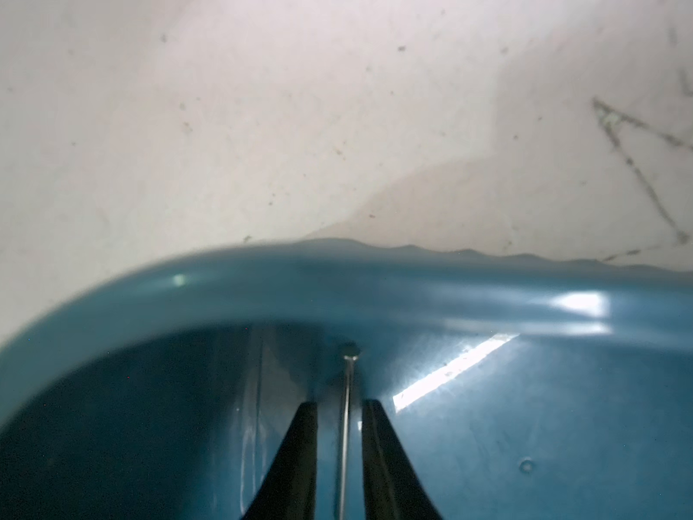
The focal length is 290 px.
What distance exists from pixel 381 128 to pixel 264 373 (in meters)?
0.081

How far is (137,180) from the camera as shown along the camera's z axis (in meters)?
0.087

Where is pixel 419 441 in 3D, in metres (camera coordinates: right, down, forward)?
(0.025, 0.059, 0.103)

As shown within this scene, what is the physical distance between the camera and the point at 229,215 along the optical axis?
0.291 feet

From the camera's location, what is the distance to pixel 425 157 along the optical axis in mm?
84

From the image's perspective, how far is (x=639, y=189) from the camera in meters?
0.085

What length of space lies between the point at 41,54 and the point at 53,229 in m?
0.047

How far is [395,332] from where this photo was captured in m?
0.093

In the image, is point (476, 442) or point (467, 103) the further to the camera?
point (476, 442)

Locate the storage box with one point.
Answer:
(380,287)

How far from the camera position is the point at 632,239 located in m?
0.088

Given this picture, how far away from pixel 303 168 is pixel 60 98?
0.073 meters

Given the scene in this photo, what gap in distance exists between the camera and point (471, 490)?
0.108 meters

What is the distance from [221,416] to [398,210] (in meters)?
0.089

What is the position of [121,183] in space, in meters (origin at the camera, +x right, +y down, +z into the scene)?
(-0.069, -0.022, 0.087)

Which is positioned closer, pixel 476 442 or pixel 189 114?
pixel 189 114

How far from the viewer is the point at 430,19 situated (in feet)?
0.248
